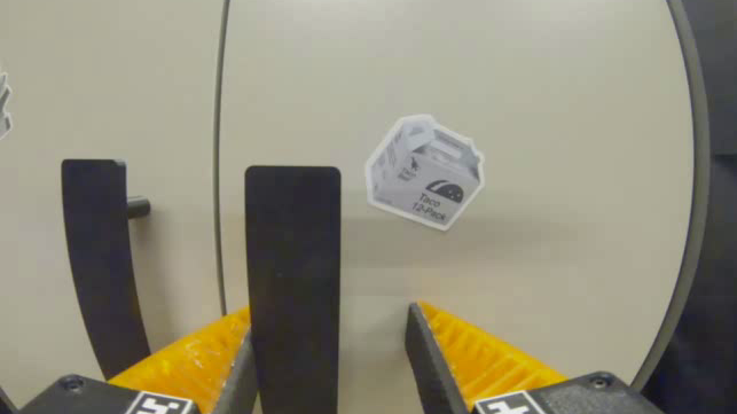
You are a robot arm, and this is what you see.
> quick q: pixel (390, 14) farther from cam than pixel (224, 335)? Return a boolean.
True
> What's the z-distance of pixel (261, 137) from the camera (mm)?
142
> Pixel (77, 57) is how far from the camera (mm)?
129
